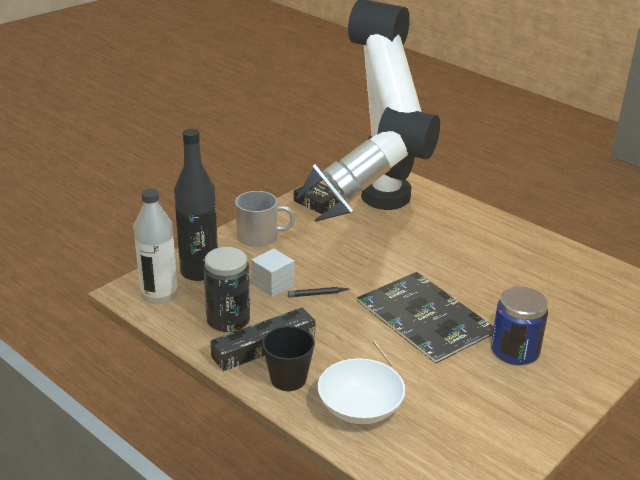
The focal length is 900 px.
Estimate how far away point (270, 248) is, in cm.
185.3
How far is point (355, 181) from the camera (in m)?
1.634
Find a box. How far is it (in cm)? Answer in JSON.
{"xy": [317, 198], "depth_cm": 197.4}
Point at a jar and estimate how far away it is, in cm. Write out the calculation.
Position in the image: (519, 325)
Endpoints: (513, 363), (526, 287)
Size in pixels = √((526 − 513)² + (363 − 287)²) = 77 px
Real size ≈ 13.2 cm
Depth = focal length × real size / size in pixels = 900 × 13.2 / 77 = 154.3 cm
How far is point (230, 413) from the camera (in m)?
2.297
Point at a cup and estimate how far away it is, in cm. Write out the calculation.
Position in the image: (288, 347)
Endpoints: (288, 326), (288, 390)
Size in pixels = 390 − 326 = 64 px
Real size ≈ 10.6 cm
Depth = focal length × real size / size in pixels = 900 × 10.6 / 64 = 149.1 cm
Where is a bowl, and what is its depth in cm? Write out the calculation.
Position in the image: (361, 390)
Endpoints: (318, 391), (404, 391)
Size in pixels = 404 − 318 = 86 px
Real size ≈ 13.8 cm
Depth = focal length × real size / size in pixels = 900 × 13.8 / 86 = 144.4 cm
